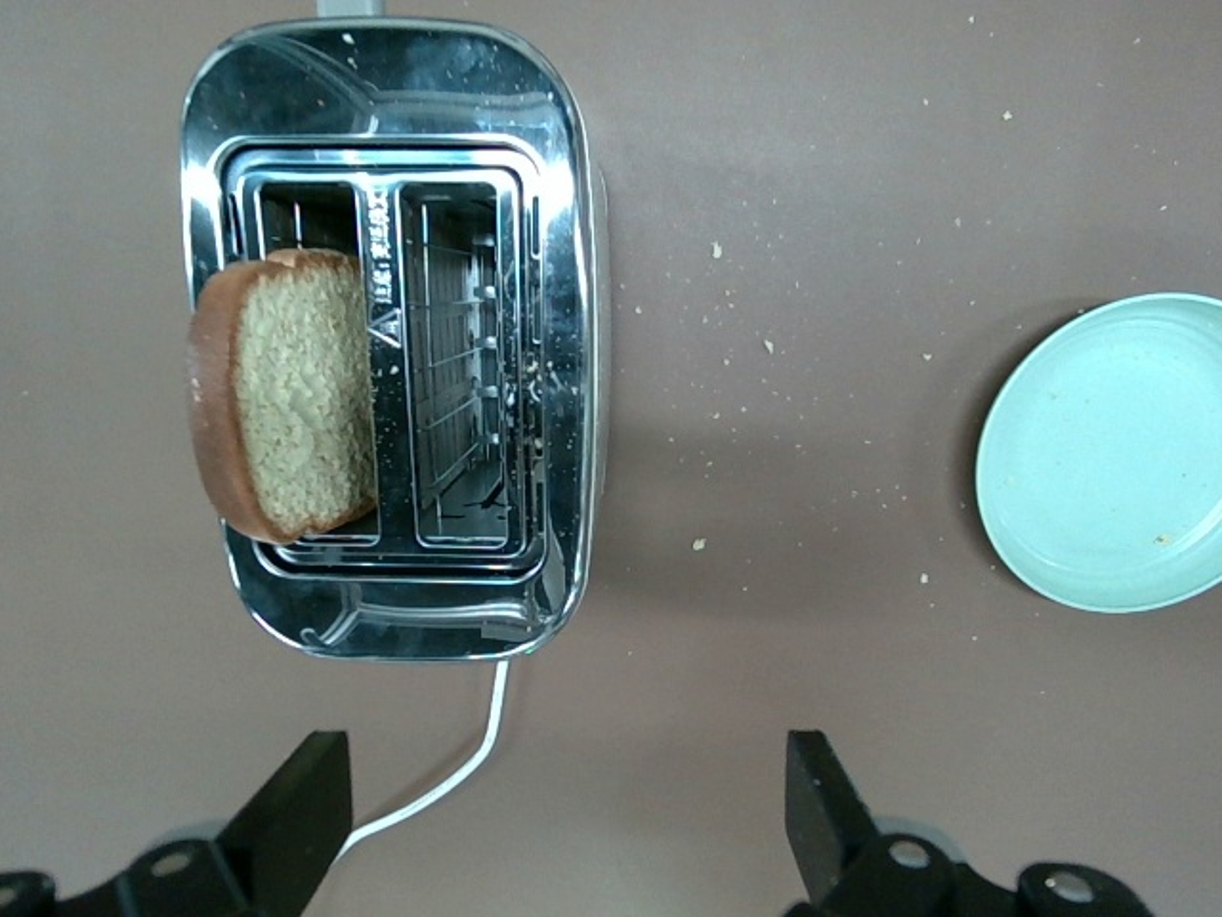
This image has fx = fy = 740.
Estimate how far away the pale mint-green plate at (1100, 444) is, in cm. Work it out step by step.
True size ≈ 19.2 cm
Opposite edges: (1098, 308), (1098, 610)
Apparent size = 610 − 308 = 302 px
Distance = focal length × true size / apparent size = 740 × 19.2 / 302 = 47.0 cm
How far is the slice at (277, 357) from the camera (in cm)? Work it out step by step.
True size ≈ 9.9 cm
Opposite edges: (272, 255), (287, 541)
Apparent size = √((287 − 272)² + (541 − 255)²) = 286 px
Distance = focal length × true size / apparent size = 740 × 9.9 / 286 = 25.6 cm
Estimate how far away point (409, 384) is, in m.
0.280
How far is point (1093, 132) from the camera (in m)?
0.421
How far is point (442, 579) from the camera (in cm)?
29.7
